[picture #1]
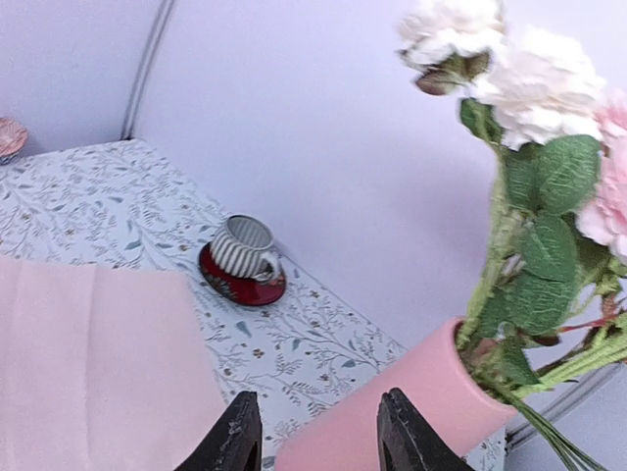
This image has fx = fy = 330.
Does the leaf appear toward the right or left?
right
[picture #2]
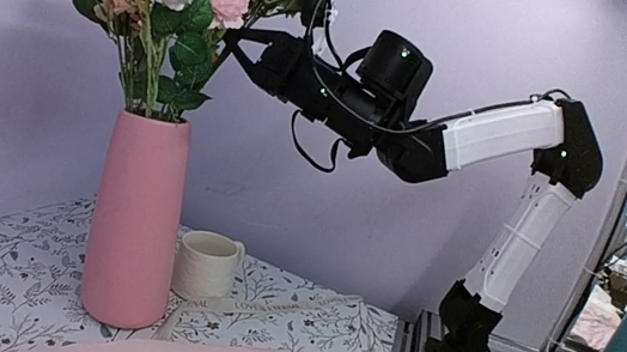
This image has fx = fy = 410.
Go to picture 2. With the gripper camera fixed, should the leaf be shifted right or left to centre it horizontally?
right
